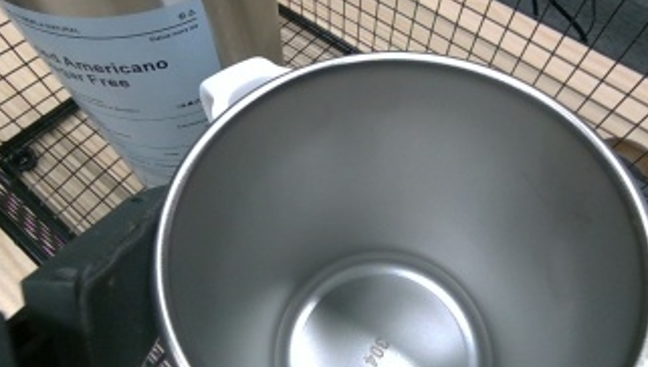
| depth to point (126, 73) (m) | 0.135 |
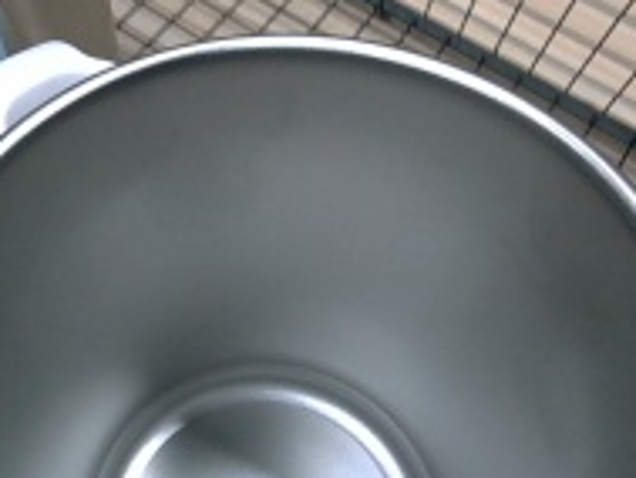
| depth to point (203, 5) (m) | 0.245 |
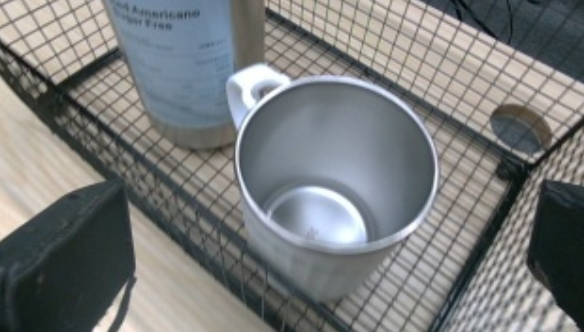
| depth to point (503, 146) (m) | 0.315 |
